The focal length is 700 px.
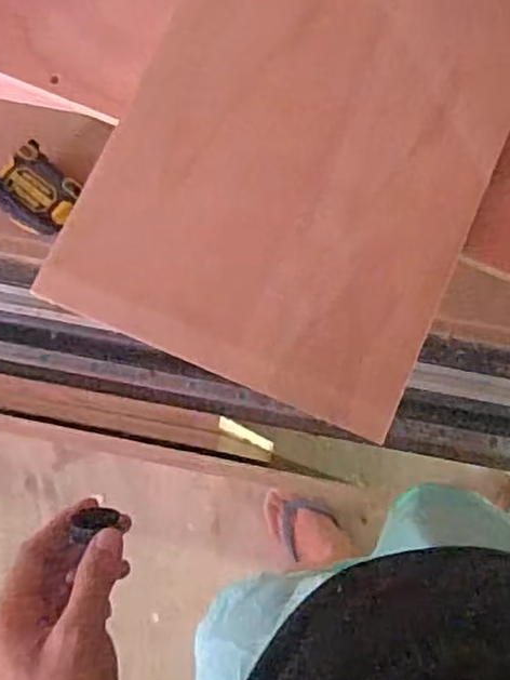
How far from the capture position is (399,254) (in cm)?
50.0

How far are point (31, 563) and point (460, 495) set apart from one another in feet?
1.489

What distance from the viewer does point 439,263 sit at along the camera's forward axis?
0.494 meters

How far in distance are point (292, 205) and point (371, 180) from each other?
0.204 feet

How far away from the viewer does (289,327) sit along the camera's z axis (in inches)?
19.82

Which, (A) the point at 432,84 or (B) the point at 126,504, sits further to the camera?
(B) the point at 126,504

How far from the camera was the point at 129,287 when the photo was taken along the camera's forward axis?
0.528m

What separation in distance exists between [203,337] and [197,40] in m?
0.229

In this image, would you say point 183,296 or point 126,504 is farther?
point 126,504

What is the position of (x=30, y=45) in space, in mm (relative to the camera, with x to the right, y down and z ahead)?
(-178, -239, 583)

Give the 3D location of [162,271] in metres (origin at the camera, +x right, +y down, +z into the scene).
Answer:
(-0.065, -0.051, 0.527)

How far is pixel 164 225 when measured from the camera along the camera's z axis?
52.9 centimetres

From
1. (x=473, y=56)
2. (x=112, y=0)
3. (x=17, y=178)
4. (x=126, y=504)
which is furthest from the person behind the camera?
(x=126, y=504)

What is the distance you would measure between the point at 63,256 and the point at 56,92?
152mm

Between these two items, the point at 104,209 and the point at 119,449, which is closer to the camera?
the point at 104,209

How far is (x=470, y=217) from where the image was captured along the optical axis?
495mm

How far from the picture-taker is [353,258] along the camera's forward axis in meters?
0.504

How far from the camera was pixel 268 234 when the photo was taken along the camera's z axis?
1.691 feet

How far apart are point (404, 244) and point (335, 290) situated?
61 mm

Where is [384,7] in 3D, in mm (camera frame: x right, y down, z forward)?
(102, -264, 526)

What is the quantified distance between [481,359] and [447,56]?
341mm

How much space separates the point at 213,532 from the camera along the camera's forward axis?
4.538 feet

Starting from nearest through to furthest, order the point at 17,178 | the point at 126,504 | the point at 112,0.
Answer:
the point at 112,0 → the point at 17,178 → the point at 126,504
